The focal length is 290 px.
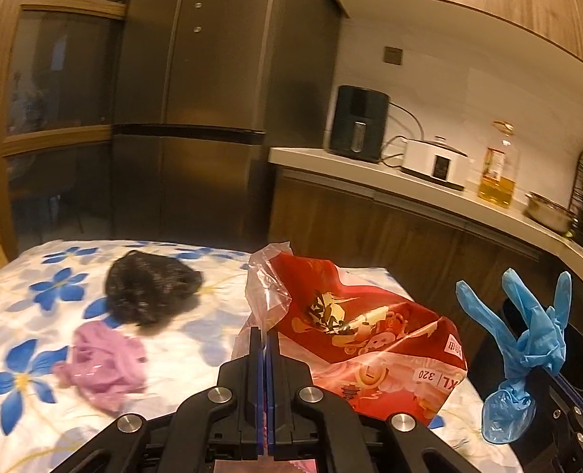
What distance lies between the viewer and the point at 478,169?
114.0cm

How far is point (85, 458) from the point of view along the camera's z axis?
0.130ft

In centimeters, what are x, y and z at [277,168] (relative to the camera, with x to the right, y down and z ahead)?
(-4.4, -22.2, 94.1)

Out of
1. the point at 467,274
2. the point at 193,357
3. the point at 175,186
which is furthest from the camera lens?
the point at 175,186

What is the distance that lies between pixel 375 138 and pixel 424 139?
0.980 ft

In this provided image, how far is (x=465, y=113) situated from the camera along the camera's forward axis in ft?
3.60

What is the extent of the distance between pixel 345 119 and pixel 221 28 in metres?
0.58

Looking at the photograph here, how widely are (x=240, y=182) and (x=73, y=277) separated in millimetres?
594

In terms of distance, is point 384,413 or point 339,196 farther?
point 339,196

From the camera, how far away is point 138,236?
43.73 inches

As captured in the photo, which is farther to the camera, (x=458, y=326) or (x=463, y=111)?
(x=463, y=111)

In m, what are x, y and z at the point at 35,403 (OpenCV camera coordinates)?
(-0.208, 0.133, 0.140)

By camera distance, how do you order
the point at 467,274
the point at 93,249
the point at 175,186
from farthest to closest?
the point at 175,186, the point at 467,274, the point at 93,249

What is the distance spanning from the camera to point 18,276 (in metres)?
0.29

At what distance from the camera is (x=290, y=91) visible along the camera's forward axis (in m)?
0.92

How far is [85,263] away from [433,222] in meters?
0.85

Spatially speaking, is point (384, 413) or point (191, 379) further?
point (191, 379)

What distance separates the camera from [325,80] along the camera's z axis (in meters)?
1.20

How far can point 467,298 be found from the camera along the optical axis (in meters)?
0.17

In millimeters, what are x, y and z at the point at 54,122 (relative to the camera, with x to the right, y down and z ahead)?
(-925, -497, 828)

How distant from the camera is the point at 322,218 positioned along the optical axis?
0.93m

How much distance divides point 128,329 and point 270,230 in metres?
0.77

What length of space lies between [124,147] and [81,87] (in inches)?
14.73
